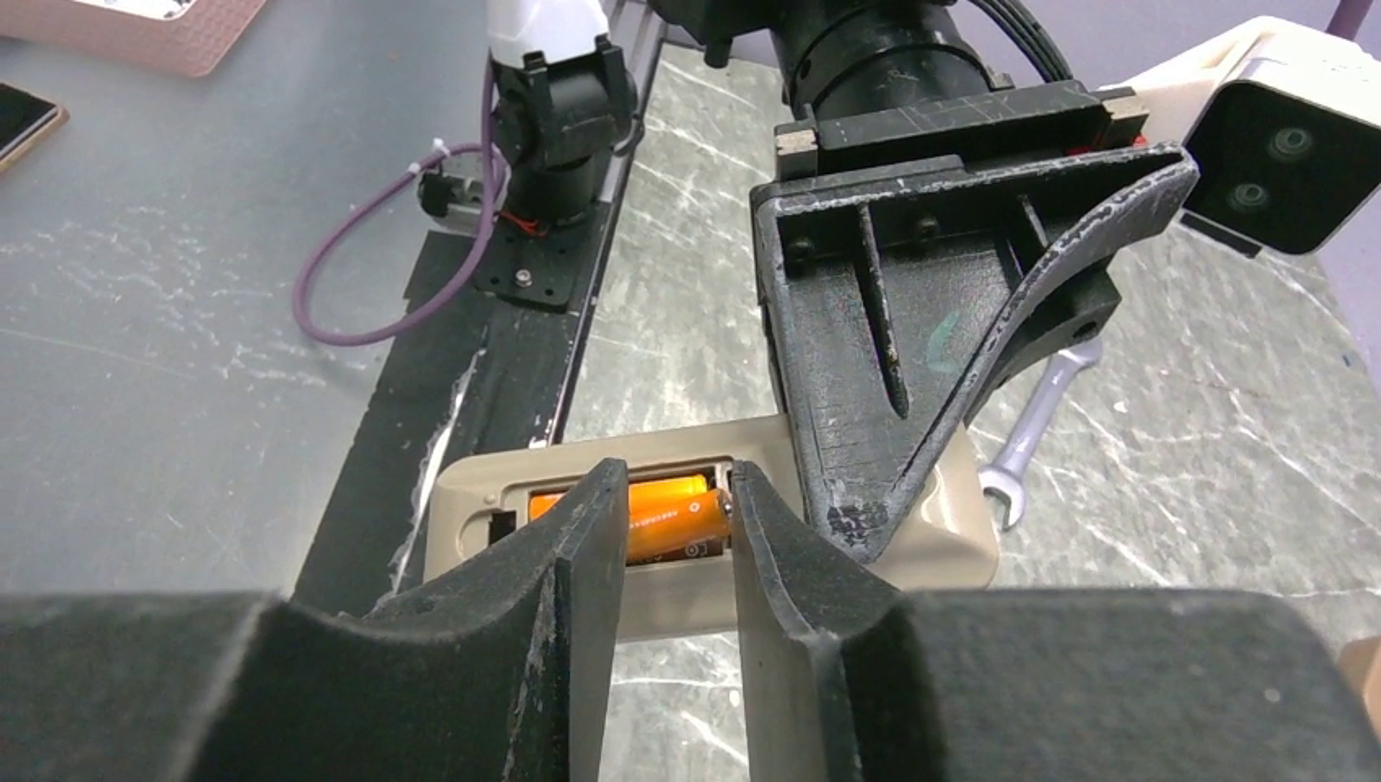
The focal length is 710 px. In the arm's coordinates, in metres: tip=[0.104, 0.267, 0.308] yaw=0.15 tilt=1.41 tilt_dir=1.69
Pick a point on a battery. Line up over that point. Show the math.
Battery: at (648, 492)
Where the gripper would land: (668, 495)
Offset right in the picture ~ -0.005 m
Offset up in the picture ~ 0.001 m
Picture right, in the arm's axes = (cos(yaw), sin(yaw)) = (cos(0.15), sin(0.15)) = (0.989, 0.149)
Picture up, in the arm's axes = (-sin(yaw), cos(yaw)) = (-0.149, 0.989)
Move = offset right * picture right + offset up * picture up = -0.005 * (0.989, 0.149) + 0.001 * (-0.149, 0.989) = (-0.005, 0.000) m
Goal = tip + move = (0.104, 0.267) + (-0.005, 0.000) = (0.099, 0.267) m
Distance to move = sqrt((-0.005)**2 + 0.000**2) = 0.005 m
Lined up before the move (within 0.02 m)? 0.005 < 0.02, so yes
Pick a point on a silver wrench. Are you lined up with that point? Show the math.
Silver wrench: at (1003, 473)
Where the gripper would land: (668, 495)
Offset right in the picture ~ 0.284 m
Offset up in the picture ~ 0.151 m
Picture right, in the arm's axes = (cos(yaw), sin(yaw)) = (cos(0.15), sin(0.15)) = (0.989, 0.149)
Picture up, in the arm's axes = (-sin(yaw), cos(yaw)) = (-0.149, 0.989)
Move = offset right * picture right + offset up * picture up = 0.284 * (0.989, 0.149) + 0.151 * (-0.149, 0.989) = (0.258, 0.192) m
Goal = tip + move = (0.104, 0.267) + (0.258, 0.192) = (0.362, 0.459) m
Distance to move = sqrt(0.258**2 + 0.192**2) = 0.322 m
Lined up (within 0.02 m)? 0.322 >= 0.02, so no
